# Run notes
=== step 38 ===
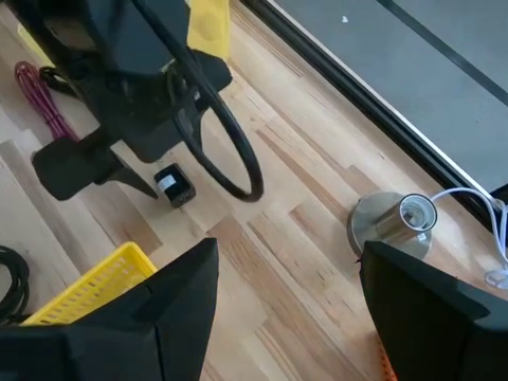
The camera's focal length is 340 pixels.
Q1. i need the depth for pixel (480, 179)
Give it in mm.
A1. 1465 millimetres.

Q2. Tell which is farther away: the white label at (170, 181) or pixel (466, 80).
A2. Pixel (466, 80).

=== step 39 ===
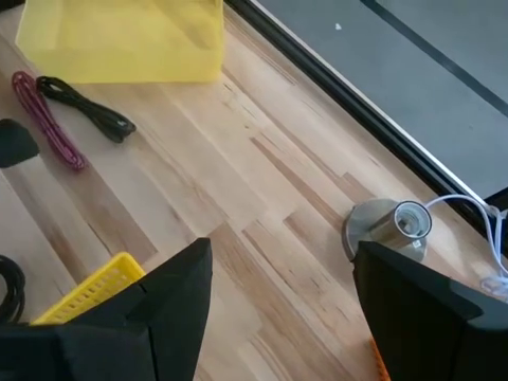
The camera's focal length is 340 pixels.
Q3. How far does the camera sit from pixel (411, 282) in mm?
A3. 73 millimetres.

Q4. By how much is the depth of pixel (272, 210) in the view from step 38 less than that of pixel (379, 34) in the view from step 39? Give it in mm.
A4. 1445 millimetres.

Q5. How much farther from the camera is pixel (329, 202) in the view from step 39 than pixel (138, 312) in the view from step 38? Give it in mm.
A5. 381 millimetres.

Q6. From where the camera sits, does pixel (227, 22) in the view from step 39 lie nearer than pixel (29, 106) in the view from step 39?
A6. No.

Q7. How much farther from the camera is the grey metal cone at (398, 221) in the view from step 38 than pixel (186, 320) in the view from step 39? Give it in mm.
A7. 281 millimetres.

